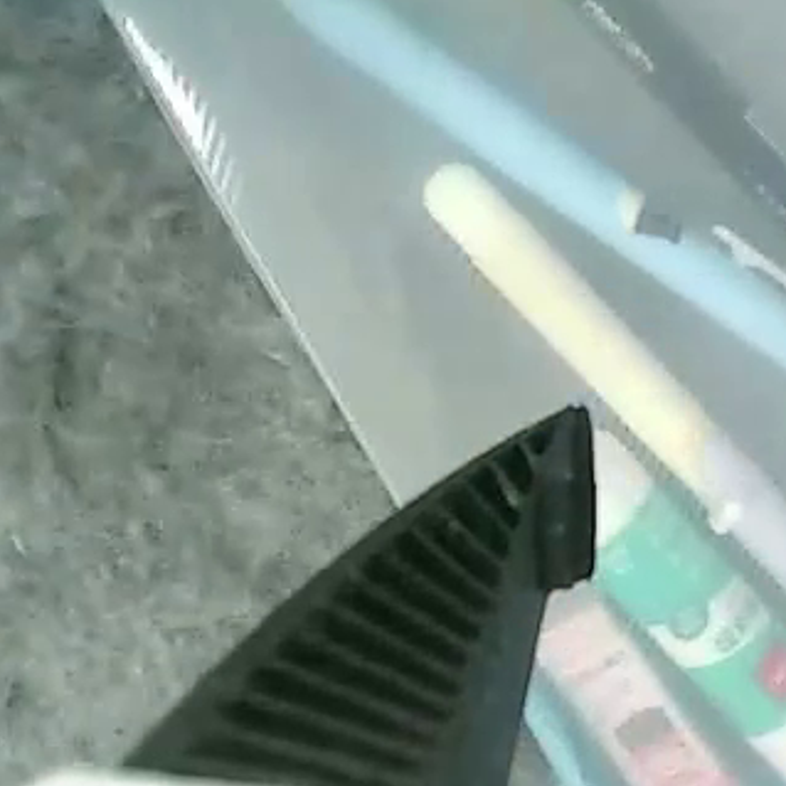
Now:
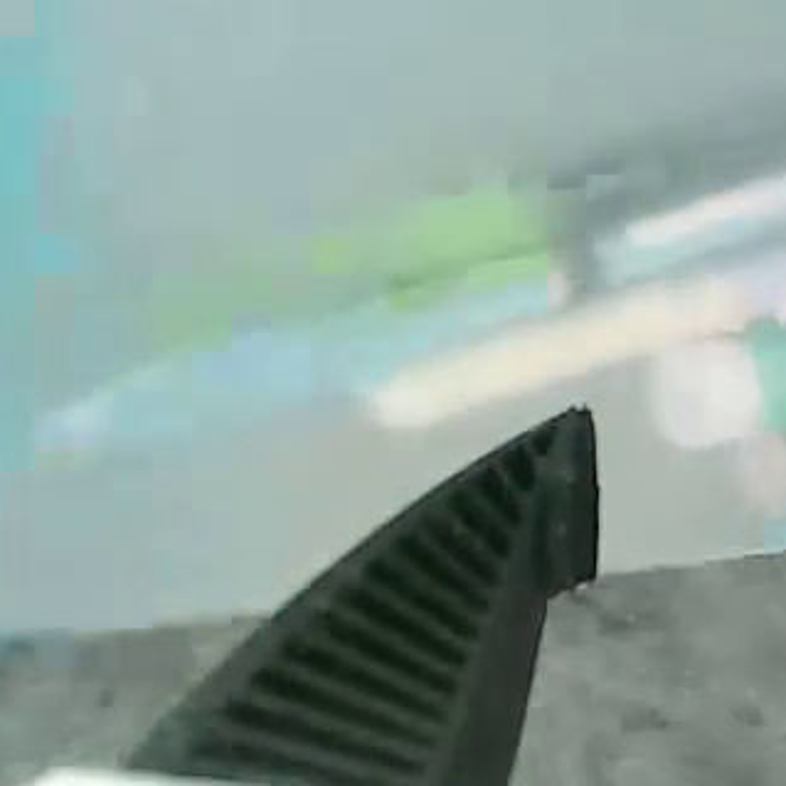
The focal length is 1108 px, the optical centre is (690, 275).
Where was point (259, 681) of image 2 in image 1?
on the gripper
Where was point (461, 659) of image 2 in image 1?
on the gripper
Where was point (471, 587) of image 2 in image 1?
on the gripper
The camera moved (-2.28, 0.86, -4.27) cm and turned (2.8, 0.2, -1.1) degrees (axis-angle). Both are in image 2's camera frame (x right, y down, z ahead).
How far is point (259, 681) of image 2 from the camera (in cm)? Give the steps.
Same point in image 1: it moves with the camera, so can't triangulate
Depth by eye ≈ 8.8 cm
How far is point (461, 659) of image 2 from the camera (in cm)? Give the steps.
Same point in image 1: it moves with the camera, so can't triangulate
Depth by eye ≈ 9.3 cm
